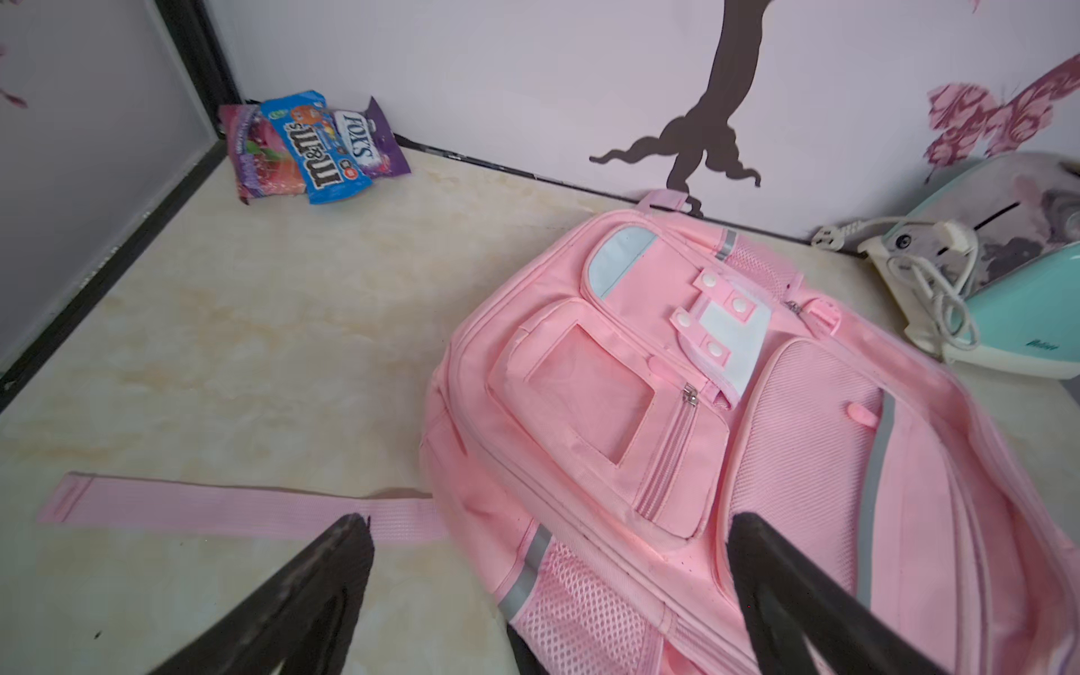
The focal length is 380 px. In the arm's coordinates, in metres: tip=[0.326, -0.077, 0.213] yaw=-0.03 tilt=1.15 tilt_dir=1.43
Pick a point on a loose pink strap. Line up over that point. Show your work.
Loose pink strap: at (234, 509)
Going straight down, the gripper lands at: (487, 591)
Gap right in the image ≈ -0.161 m
Gap up in the image ≈ 0.045 m
Image right, in the arm's axes = (cos(yaw), sin(yaw)) = (cos(-0.03), sin(-0.03)) = (1.000, -0.030)
Image up, in the arm's axes = (-sin(yaw), cos(yaw)) = (0.030, 1.000)
Move = gap right × image right + gap up × image up = -0.161 × (1.000, -0.030) + 0.045 × (0.030, 1.000) = (-0.160, 0.050) m
Target = tip + move = (0.326, -0.077) + (-0.160, 0.050) = (0.166, -0.027) m
Length of the move = √((-0.160)² + 0.050²) = 0.168 m
Already lined up (within 0.02 m)? 0.168 ≥ 0.02, so no
